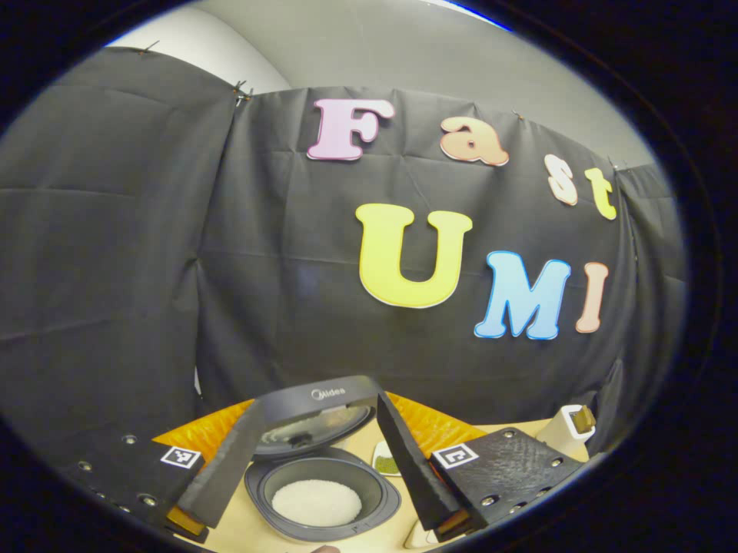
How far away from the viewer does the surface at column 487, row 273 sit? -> 717 millimeters
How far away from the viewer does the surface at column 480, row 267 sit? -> 719 millimeters
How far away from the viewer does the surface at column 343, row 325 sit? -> 750 millimeters
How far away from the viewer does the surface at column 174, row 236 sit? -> 596 millimeters
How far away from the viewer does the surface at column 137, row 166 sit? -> 405 millimeters
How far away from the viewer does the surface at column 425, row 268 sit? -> 722 millimeters
